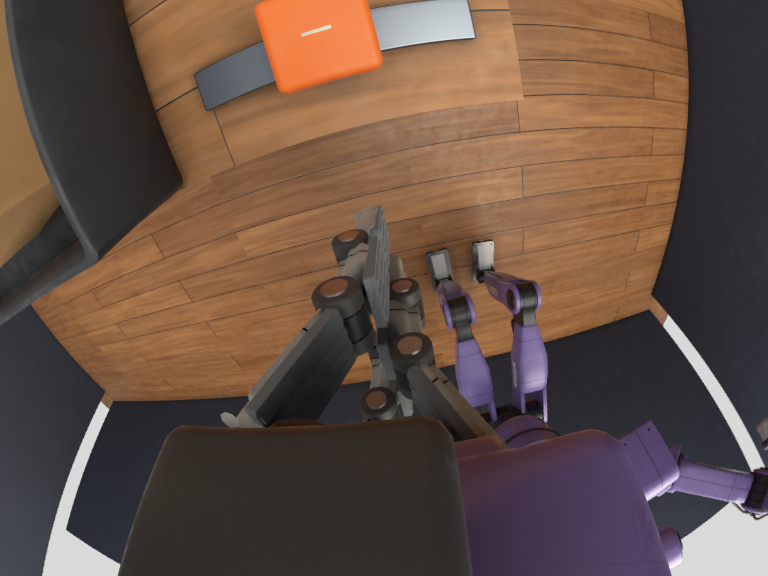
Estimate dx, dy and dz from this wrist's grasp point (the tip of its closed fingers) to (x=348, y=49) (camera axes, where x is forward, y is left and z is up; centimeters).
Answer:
(4.0, 3.0, 18.5)

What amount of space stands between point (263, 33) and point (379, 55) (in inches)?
3.81

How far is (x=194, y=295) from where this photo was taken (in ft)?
4.582

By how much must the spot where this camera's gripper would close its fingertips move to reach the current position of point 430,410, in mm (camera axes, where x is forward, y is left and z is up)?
(-67, -12, -37)

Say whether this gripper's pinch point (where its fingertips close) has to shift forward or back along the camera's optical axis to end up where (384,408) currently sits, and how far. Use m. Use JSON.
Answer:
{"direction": "back", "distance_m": 0.040}

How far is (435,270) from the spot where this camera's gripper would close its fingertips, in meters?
1.197

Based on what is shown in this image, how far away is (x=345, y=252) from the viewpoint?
0.378 ft

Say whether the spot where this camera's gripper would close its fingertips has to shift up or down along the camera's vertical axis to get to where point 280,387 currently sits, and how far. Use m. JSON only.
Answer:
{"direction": "down", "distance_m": 0.022}

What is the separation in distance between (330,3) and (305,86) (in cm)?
7.4

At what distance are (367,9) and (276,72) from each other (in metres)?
0.089

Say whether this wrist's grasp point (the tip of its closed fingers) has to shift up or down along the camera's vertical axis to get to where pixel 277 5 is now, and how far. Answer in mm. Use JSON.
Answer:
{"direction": "up", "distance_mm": 220}

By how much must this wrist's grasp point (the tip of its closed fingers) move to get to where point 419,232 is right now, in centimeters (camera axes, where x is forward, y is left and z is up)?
(110.8, -14.3, 22.6)

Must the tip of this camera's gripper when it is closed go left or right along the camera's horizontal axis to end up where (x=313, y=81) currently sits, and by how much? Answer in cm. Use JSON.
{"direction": "left", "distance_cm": 5.9}

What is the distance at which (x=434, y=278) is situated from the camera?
4.395 feet

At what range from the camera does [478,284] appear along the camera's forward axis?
4.722ft

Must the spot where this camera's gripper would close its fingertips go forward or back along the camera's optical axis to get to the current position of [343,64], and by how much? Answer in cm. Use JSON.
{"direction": "forward", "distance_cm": 4.8}

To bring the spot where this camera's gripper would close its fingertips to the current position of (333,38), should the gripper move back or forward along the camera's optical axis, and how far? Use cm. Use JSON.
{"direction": "forward", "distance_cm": 3.4}

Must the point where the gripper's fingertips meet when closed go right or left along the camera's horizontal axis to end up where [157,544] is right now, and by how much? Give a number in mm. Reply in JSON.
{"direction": "left", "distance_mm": 22}

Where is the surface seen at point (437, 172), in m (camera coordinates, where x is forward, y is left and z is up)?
(1.109, -0.200, 0.432)

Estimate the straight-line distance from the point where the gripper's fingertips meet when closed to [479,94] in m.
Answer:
0.273
